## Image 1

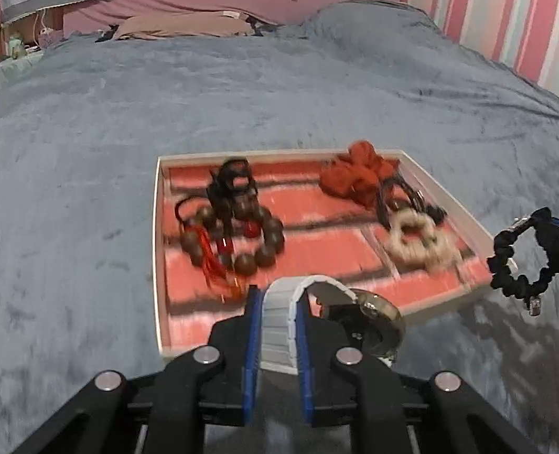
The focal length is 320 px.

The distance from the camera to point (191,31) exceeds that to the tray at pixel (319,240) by 0.937 m.
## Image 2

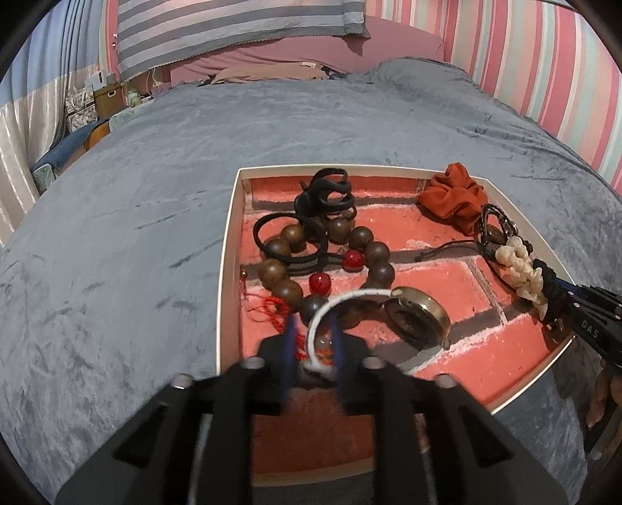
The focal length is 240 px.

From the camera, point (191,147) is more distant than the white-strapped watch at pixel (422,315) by 0.231 m.
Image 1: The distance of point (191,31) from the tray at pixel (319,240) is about 1.378 m.
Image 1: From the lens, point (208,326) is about 0.227 m away.
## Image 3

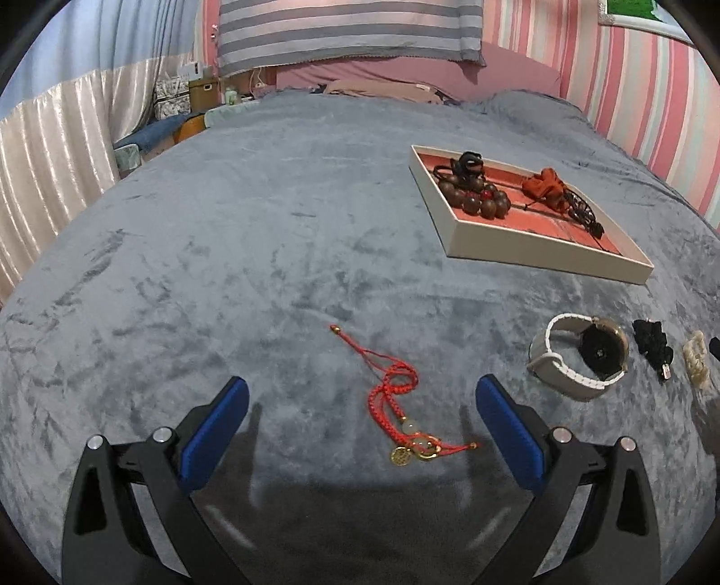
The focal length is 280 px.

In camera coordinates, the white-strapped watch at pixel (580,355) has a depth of 0.155 m.
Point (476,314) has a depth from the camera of 0.178 m.
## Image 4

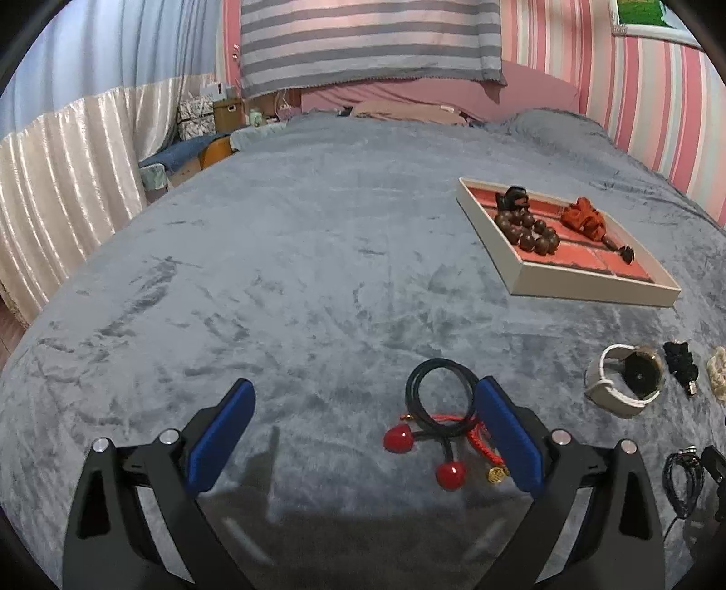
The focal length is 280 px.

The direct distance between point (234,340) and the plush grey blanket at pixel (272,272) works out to 0.083 m.
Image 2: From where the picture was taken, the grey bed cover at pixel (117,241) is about 0.186 m away.
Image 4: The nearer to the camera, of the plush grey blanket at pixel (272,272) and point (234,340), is point (234,340).
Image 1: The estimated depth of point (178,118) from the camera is 0.509 m.
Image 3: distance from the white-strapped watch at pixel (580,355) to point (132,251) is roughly 0.412 m
